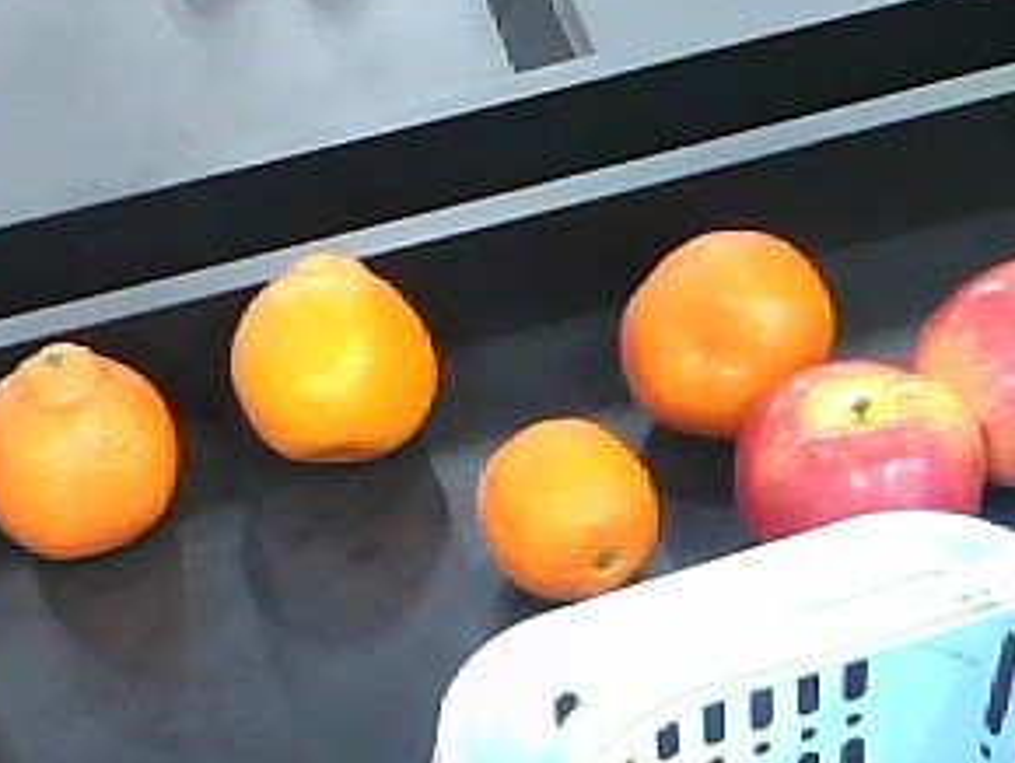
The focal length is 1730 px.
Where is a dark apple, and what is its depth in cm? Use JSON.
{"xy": [855, 435], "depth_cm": 66.1}
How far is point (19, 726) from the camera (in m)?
0.729
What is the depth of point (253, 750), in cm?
70.0
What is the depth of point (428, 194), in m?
0.919
